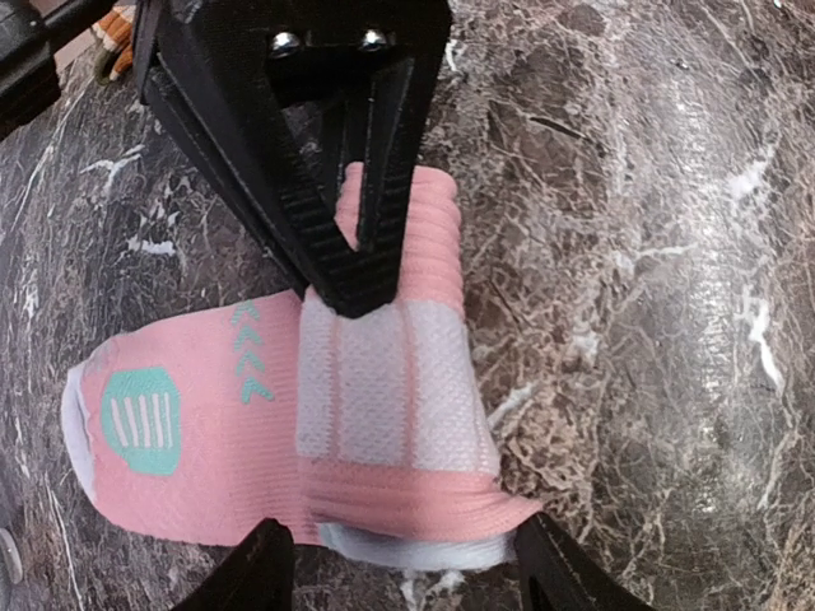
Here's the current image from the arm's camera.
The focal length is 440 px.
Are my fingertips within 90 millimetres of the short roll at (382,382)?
yes

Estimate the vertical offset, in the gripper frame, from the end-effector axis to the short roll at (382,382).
up 34 millimetres

